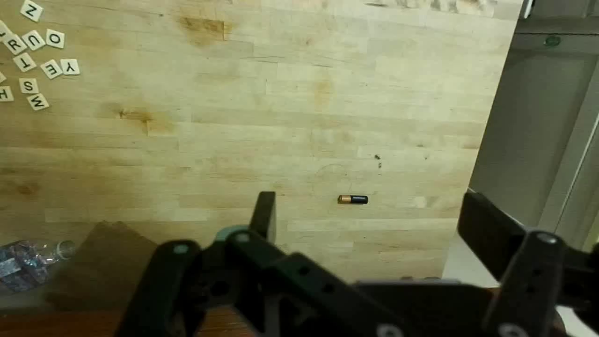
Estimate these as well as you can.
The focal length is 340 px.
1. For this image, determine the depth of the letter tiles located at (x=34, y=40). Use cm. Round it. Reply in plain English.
From the look of it, the letter tiles located at (x=34, y=40) are 42 cm from the camera.
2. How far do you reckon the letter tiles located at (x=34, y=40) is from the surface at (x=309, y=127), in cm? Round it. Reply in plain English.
A string stretched from the letter tiles located at (x=34, y=40) to the surface at (x=309, y=127) would measure 37 cm.
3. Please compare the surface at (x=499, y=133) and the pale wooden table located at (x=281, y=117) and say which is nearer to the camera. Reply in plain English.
Out of the surface at (x=499, y=133) and the pale wooden table located at (x=281, y=117), closest to the camera is the pale wooden table located at (x=281, y=117).
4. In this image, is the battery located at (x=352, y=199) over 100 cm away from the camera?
no
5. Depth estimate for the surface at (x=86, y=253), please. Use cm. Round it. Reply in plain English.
The estimated depth of the surface at (x=86, y=253) from the camera is 55 cm.
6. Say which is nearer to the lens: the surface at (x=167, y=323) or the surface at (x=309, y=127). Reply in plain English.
Of the surface at (x=309, y=127) and the surface at (x=167, y=323), the one nearer the lens is the surface at (x=167, y=323).
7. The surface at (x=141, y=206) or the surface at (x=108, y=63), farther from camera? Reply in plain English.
Between the surface at (x=141, y=206) and the surface at (x=108, y=63), the greater distance from the camera belongs to the surface at (x=141, y=206).
